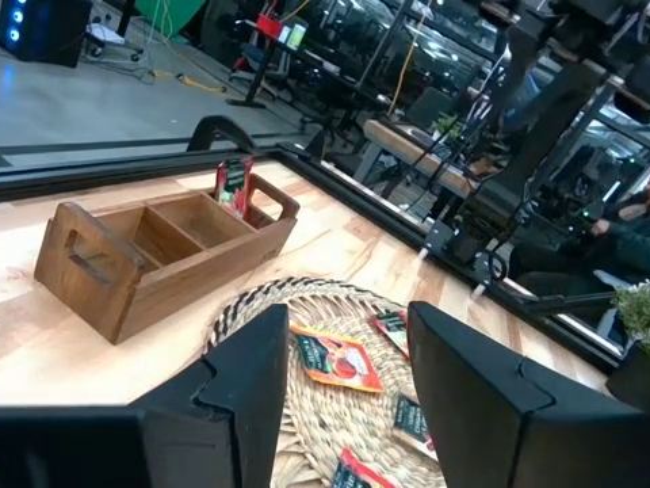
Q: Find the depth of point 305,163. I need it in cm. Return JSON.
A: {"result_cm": 81.5}
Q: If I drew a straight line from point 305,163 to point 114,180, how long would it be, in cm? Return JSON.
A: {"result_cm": 42.2}
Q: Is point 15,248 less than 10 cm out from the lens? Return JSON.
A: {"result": false}
